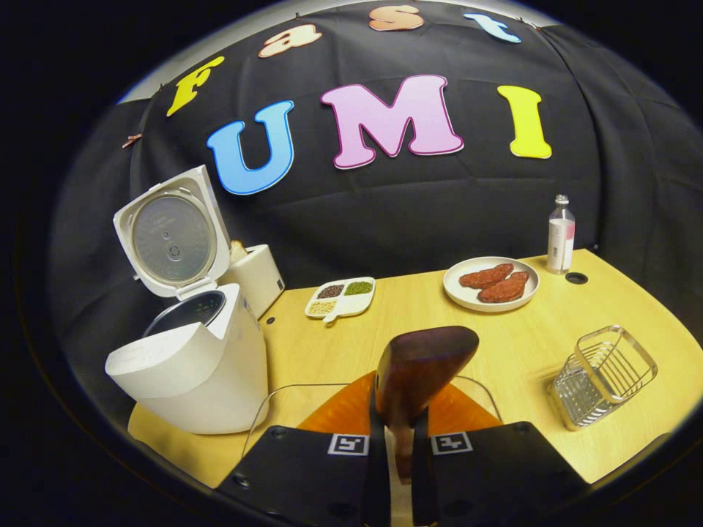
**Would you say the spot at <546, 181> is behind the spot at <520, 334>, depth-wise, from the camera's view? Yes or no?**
yes

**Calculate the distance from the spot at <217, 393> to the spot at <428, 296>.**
Close to 41.8 cm.

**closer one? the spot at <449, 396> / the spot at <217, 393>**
The closer one is the spot at <449, 396>.

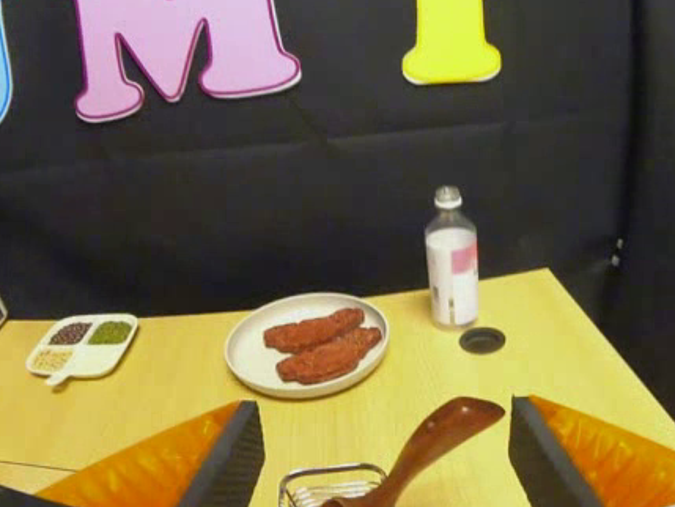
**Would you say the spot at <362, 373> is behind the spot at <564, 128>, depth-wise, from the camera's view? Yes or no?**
no

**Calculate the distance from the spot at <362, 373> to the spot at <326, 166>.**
Close to 37.4 cm.

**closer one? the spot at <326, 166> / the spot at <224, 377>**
The closer one is the spot at <224, 377>.

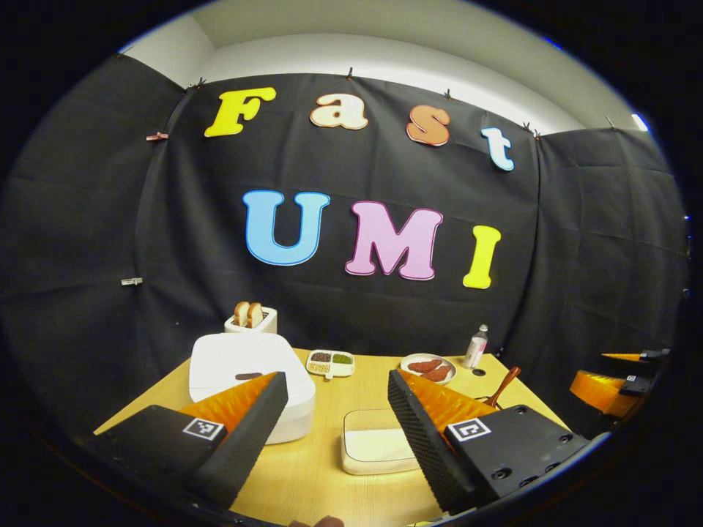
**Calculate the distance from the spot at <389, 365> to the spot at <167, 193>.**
Close to 121.8 cm.

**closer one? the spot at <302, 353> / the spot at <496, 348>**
The closer one is the spot at <302, 353>.

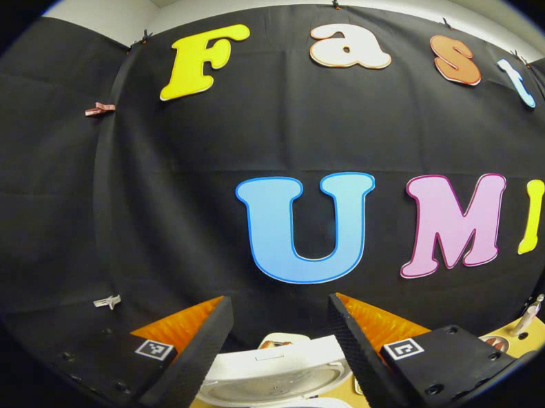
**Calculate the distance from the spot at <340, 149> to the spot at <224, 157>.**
Close to 29.5 cm.

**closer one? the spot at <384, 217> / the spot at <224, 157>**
The closer one is the spot at <384, 217>.

